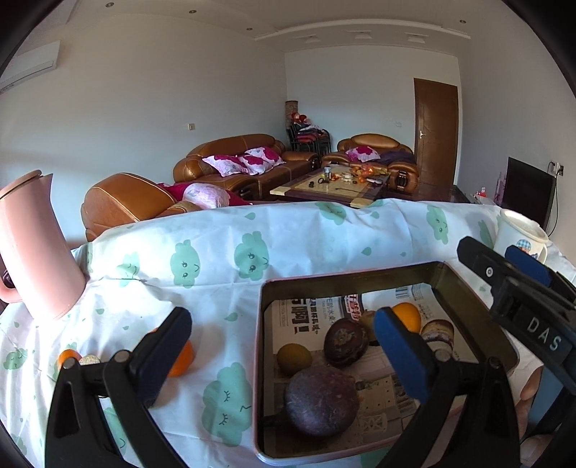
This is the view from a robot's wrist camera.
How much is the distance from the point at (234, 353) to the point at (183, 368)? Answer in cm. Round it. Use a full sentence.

The segment joining the point at (234, 353) and the point at (183, 368) has a length of 5 centimetres.

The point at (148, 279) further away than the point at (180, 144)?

No

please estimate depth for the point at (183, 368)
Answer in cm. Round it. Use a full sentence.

Along the camera's viewing axis, the point at (183, 368) is 15 centimetres out.

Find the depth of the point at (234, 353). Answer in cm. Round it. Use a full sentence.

The distance between the lens and the point at (234, 353) is 17 centimetres.

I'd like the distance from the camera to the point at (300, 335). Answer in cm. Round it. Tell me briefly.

The camera depth at the point at (300, 335) is 19 centimetres.

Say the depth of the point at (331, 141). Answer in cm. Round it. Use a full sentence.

Measured from the camera, the point at (331, 141) is 400 centimetres away.

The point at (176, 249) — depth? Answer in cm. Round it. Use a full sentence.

The distance between the lens and the point at (176, 249) is 27 centimetres.

